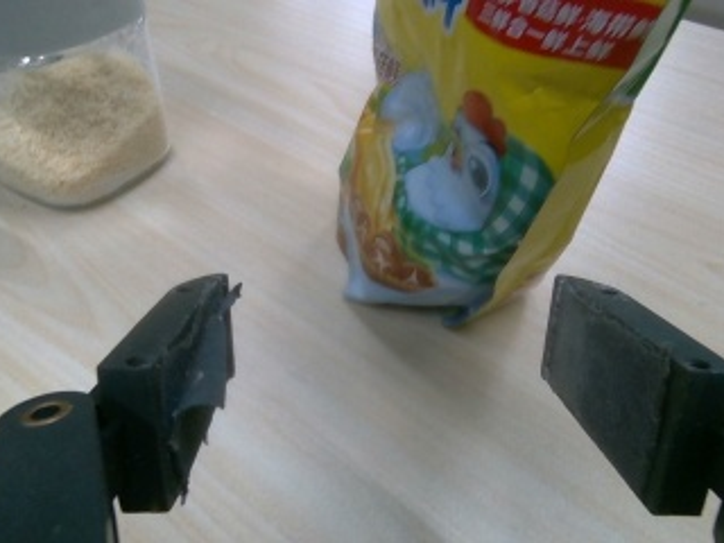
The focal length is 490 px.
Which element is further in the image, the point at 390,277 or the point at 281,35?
the point at 281,35

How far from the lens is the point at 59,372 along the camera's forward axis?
161 millimetres

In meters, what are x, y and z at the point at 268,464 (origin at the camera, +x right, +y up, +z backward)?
(-0.028, -0.058, -0.147)

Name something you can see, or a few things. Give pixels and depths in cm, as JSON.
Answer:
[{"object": "pouch", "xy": [498, 148], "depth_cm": 11.3}]

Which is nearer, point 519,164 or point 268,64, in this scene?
point 519,164

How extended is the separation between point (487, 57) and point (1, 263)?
19.6cm

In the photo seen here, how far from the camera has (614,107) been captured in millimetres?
96

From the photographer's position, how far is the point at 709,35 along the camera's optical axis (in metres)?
0.407

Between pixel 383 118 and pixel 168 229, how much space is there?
0.343ft

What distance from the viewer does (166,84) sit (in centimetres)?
29.2

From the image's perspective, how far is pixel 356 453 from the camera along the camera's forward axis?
0.497 ft

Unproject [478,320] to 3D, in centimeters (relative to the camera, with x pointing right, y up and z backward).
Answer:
(4.4, -1.9, -19.0)

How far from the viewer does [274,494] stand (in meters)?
0.142

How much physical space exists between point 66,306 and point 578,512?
0.610 ft

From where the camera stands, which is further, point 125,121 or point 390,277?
point 125,121

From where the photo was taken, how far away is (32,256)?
19.4 cm

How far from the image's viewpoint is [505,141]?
0.111 m

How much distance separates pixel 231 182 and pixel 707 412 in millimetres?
208
